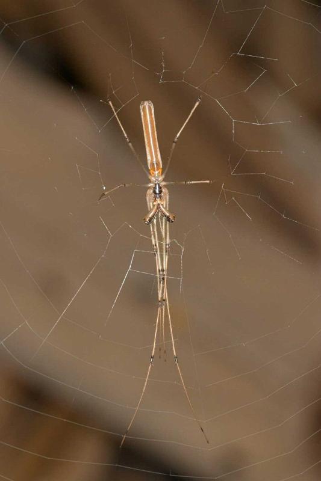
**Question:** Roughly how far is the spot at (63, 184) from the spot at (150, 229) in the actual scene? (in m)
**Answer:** 0.010 m

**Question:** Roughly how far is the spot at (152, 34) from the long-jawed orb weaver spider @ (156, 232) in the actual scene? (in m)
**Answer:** 0.019 m

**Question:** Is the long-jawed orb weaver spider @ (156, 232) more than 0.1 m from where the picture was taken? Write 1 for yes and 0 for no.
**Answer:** 0

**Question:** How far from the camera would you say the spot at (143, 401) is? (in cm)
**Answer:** 6.5 cm

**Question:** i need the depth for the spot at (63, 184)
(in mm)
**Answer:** 64 mm

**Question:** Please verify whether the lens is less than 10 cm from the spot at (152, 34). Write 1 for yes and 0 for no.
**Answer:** 1

